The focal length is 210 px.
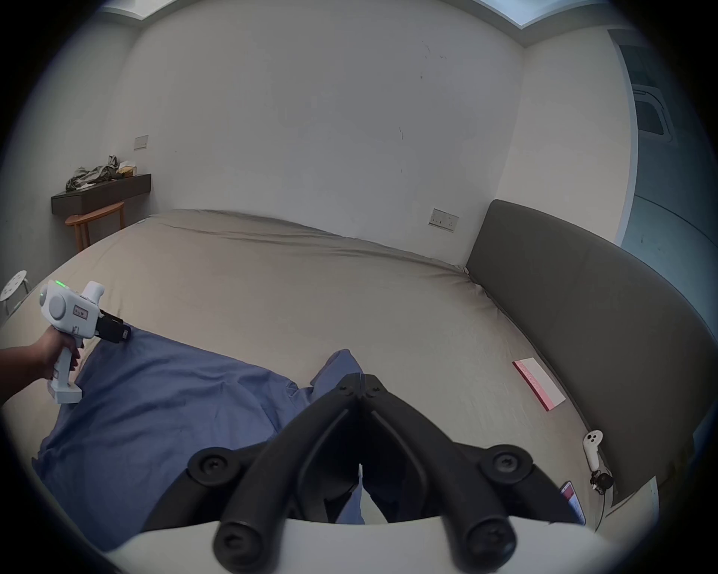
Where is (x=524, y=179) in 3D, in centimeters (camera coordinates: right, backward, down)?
(90.3, -82.4, -58.7)

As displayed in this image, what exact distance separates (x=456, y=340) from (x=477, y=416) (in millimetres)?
256

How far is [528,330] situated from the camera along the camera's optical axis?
683 mm

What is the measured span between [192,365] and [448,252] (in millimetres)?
1347

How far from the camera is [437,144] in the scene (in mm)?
943

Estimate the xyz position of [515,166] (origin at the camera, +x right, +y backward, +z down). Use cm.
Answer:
(91.7, -89.0, -70.9)

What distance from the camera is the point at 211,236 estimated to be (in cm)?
77.0

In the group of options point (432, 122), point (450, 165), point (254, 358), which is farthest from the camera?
point (450, 165)

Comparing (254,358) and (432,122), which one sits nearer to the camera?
(254,358)

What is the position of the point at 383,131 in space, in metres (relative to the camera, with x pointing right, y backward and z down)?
(0.128, -0.914, -0.813)

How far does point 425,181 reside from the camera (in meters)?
1.049

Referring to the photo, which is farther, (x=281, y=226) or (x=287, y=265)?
(x=281, y=226)

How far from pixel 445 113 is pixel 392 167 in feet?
1.526

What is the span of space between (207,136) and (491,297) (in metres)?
1.839

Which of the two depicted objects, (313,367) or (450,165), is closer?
(313,367)

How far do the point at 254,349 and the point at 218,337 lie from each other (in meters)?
0.086

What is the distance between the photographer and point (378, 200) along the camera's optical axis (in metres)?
1.100

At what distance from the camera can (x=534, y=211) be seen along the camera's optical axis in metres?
0.725

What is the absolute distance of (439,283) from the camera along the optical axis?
3.112 feet

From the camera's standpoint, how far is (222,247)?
702mm

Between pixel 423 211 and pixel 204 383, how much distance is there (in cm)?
122.2

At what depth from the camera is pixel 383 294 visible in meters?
0.711

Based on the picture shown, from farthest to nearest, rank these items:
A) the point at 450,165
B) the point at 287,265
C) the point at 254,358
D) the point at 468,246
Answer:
1. the point at 468,246
2. the point at 450,165
3. the point at 287,265
4. the point at 254,358
